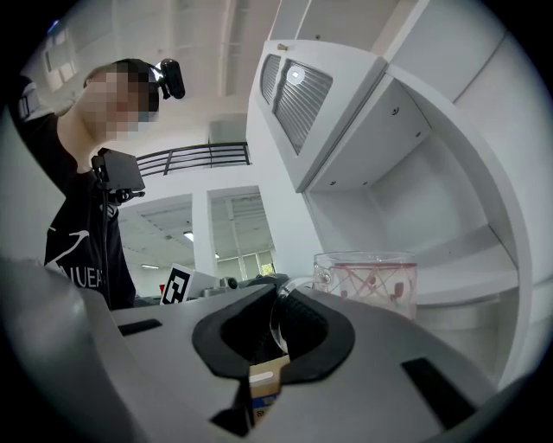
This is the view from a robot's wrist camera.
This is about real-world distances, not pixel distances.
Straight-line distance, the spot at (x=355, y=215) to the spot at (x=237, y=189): 187 cm.
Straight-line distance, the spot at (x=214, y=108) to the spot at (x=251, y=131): 176 cm.
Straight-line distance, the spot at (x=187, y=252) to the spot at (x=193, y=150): 351 cm.
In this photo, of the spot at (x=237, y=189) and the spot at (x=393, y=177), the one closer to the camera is the spot at (x=393, y=177).
